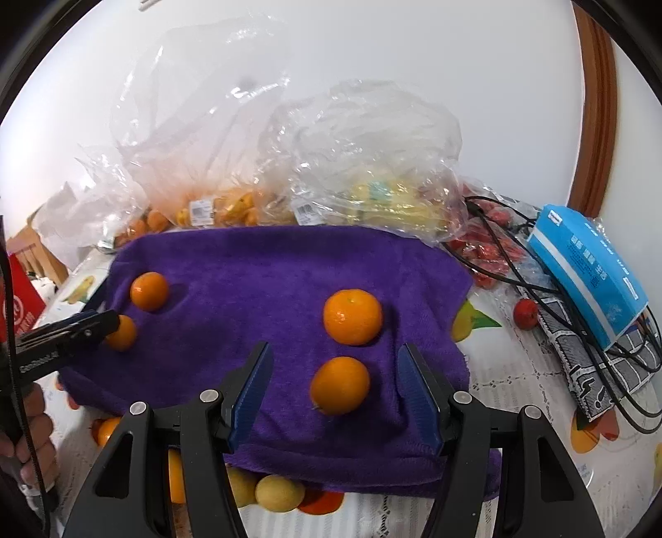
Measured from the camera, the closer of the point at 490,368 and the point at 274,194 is the point at 490,368.
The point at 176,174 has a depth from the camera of 24.3 centimeters.
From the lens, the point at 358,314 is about 16.5 centimeters away.
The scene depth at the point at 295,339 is 18.4 centimeters.
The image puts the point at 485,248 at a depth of 22.2 centimeters.
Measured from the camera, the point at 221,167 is 25.9 centimeters away.
